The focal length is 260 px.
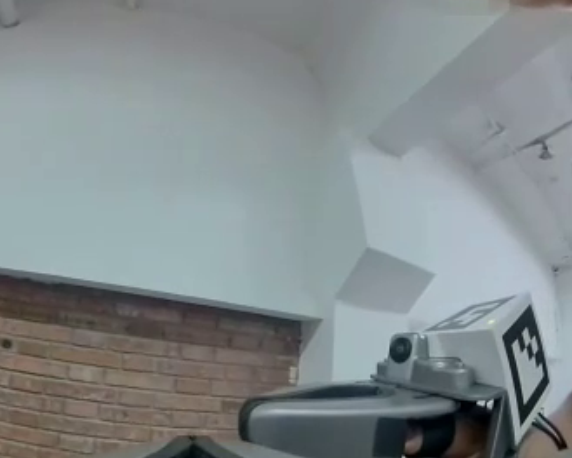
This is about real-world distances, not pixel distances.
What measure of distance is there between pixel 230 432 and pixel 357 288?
26.98 inches

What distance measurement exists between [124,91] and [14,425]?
1.347 m

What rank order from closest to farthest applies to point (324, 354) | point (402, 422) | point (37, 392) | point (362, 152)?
point (402, 422)
point (37, 392)
point (324, 354)
point (362, 152)

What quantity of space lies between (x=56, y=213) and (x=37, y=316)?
0.352m

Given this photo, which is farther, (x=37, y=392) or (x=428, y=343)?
(x=37, y=392)

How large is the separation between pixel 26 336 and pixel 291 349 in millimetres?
980

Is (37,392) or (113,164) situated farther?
(113,164)

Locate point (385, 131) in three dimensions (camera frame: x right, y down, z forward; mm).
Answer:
(422, -409, 1171)

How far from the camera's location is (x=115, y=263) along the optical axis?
0.647 metres

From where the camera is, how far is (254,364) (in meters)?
0.880

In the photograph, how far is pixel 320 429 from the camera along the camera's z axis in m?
0.106

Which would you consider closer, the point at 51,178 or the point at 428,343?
the point at 428,343

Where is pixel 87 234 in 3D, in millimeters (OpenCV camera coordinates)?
(-574, -15, 638)

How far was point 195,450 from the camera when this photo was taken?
78 millimetres

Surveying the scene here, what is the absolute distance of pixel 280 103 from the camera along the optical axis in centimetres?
137.8

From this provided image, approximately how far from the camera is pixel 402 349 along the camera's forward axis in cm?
17.8

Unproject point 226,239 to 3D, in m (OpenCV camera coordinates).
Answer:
(-0.193, 0.031, 0.876)

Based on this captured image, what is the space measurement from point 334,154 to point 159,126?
699mm

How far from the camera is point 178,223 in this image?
808 mm

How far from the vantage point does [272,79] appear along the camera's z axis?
4.782ft

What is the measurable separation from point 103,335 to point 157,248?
1.134 ft

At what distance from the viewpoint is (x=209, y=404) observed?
732 mm

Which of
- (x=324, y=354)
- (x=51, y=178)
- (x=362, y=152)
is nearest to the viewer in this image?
(x=51, y=178)
